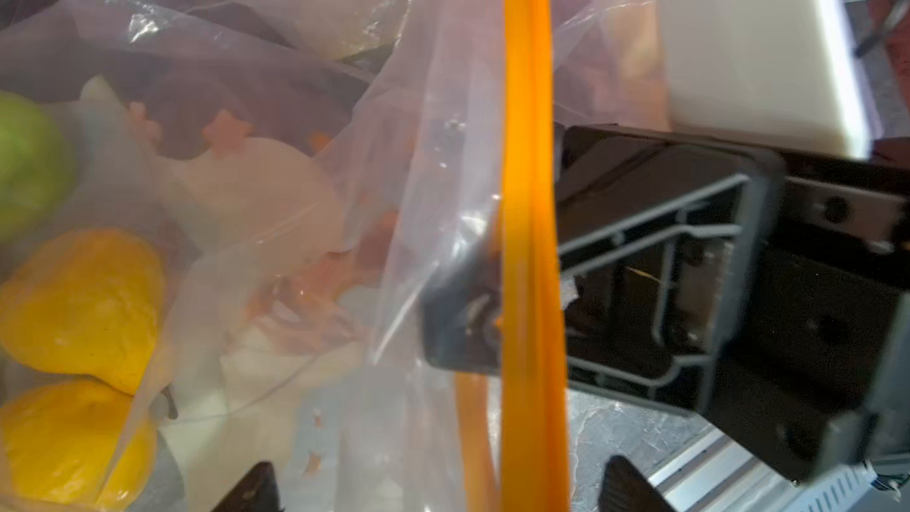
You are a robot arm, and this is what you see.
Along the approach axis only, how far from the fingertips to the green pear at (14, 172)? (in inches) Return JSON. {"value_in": 6.1}
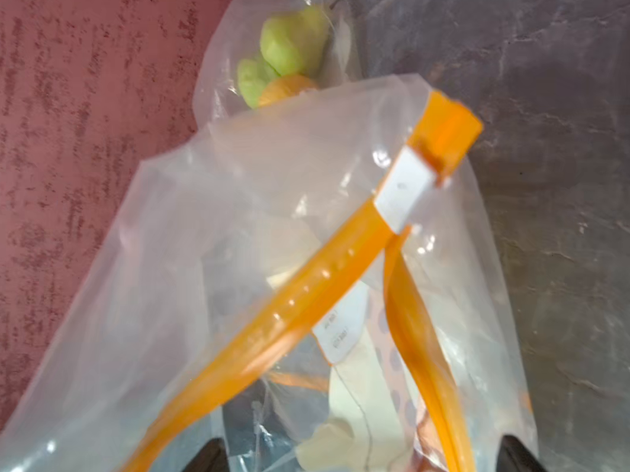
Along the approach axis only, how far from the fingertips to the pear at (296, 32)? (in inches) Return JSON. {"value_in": 16.2}
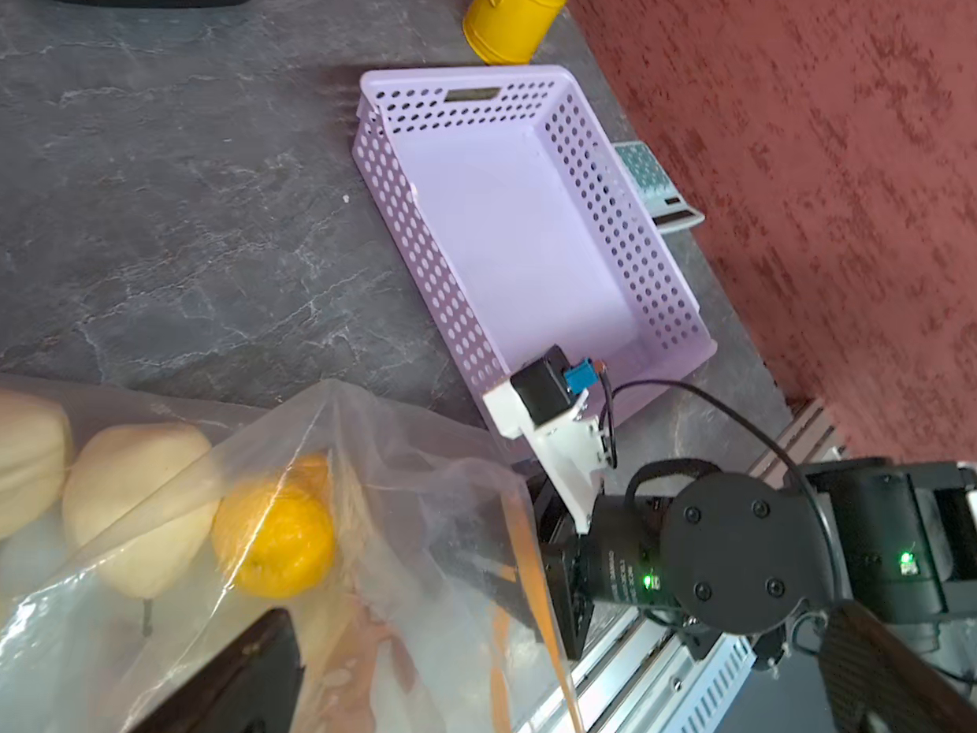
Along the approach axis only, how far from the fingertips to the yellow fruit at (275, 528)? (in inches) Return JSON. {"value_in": 6.7}
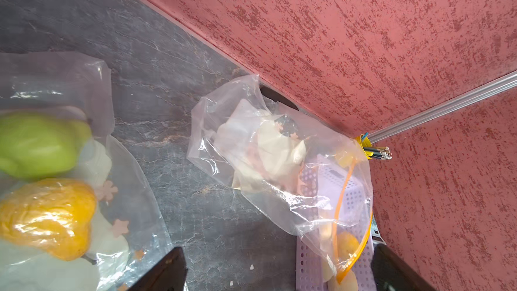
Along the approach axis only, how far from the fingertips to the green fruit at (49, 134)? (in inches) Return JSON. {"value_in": 5.7}
